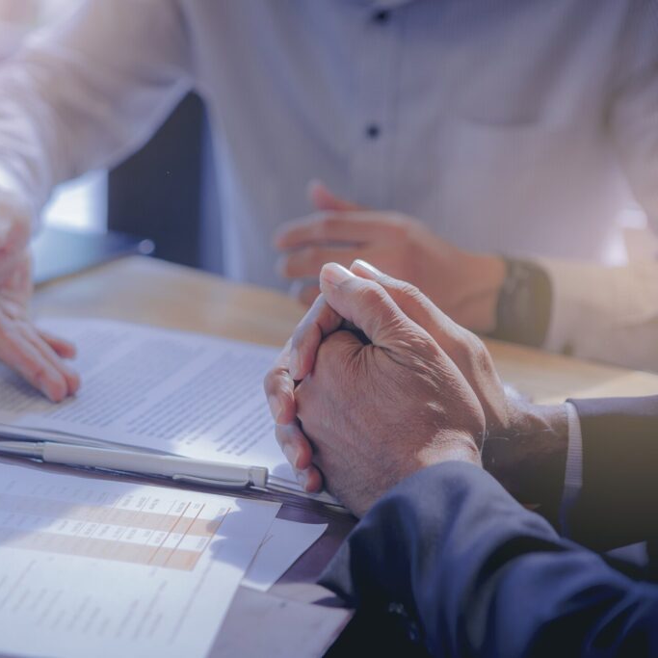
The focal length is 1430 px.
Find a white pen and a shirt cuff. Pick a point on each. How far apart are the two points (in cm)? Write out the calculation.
White pen: at (134, 462), depth ≈ 72.3 cm
Shirt cuff: at (571, 466), depth ≈ 72.5 cm
Difference across the image ≈ 22.2 cm
Depth difference = 72.5 − 72.3 = 0.2 cm
Straight-line distance = √(difference across the image² + depth difference²) = √(22.2² + 0.2²) = 22.2 cm
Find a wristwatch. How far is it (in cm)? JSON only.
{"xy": [524, 303], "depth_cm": 96.4}
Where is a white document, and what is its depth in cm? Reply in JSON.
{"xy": [119, 396], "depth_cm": 81.0}
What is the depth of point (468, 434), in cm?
69.2
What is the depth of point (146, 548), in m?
0.660
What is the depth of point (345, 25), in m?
1.092
